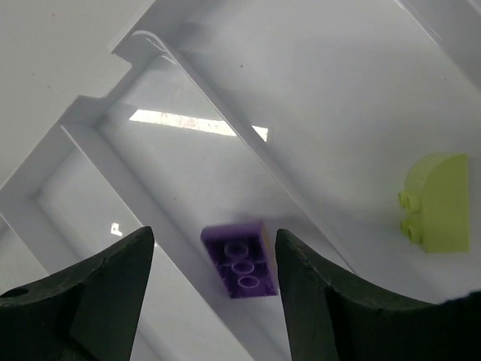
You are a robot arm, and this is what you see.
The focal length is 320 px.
Compared with the purple brick @ x=242, y=261, the yellow-green brick @ x=436, y=201 sits to the right in the photo.
Sliding the purple brick @ x=242, y=261 over to the yellow-green brick @ x=436, y=201 would move it in the image in this vertical direction: up.
